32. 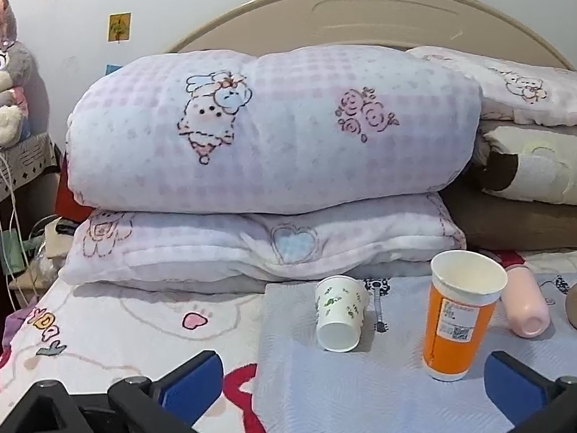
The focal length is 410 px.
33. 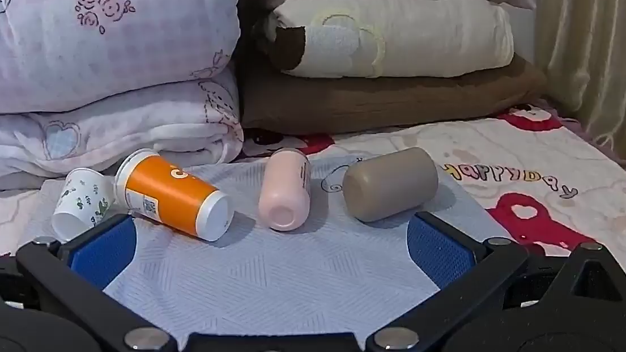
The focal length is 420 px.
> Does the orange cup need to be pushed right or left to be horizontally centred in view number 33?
right
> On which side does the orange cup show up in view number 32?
right
